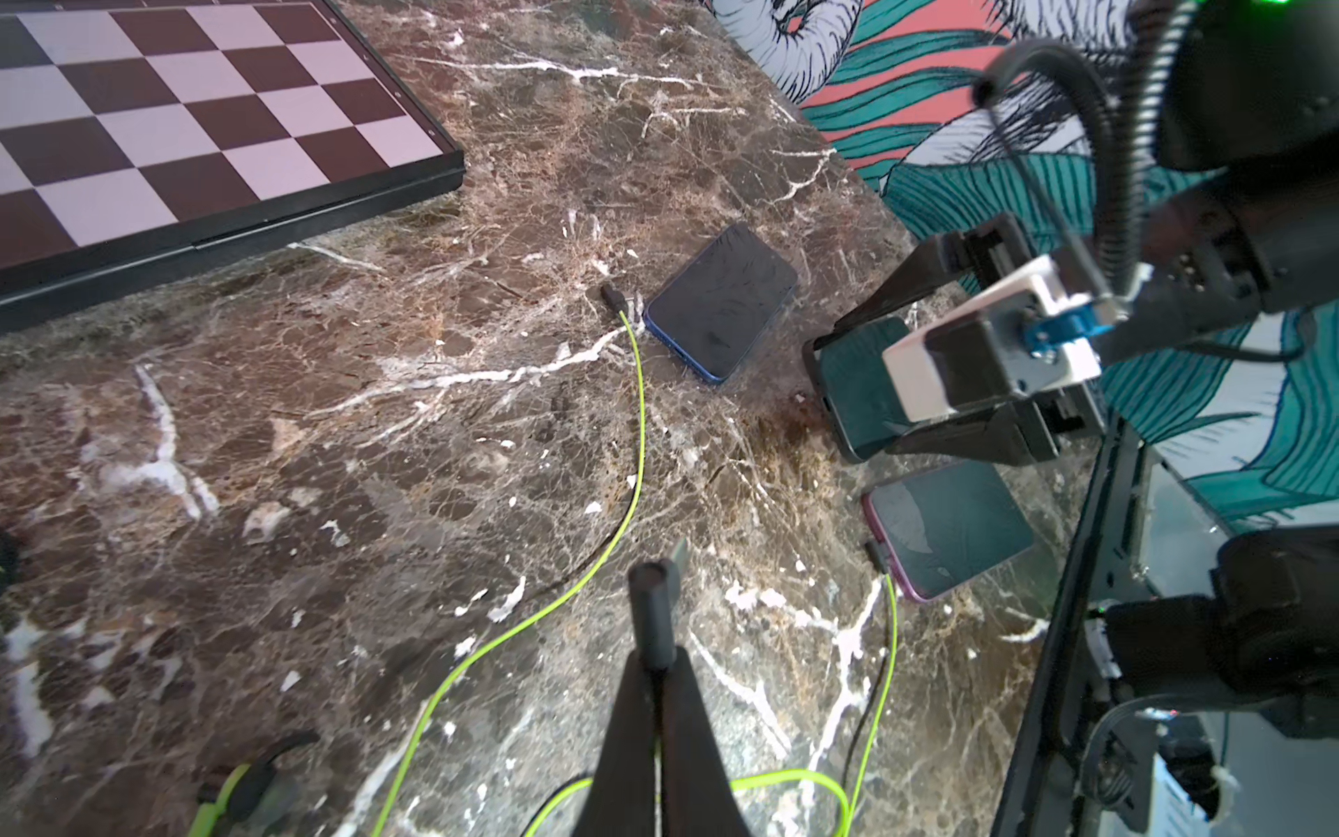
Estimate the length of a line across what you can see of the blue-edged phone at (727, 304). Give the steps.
Real size ≈ 7.1 cm
Endpoints: (685, 267), (760, 333)
Apparent size = √((760 − 685)² + (333 − 267)²) = 100 px
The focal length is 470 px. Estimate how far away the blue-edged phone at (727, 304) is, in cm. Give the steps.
Depth = focal length × real size / apparent size = 470 × 7.1 / 100 = 33.4 cm
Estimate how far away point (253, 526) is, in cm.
18.7
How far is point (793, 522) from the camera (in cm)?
29.0
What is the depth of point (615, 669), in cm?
21.5
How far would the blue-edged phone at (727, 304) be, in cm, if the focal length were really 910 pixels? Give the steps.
Depth = focal length × real size / apparent size = 910 × 7.1 / 100 = 64.6 cm
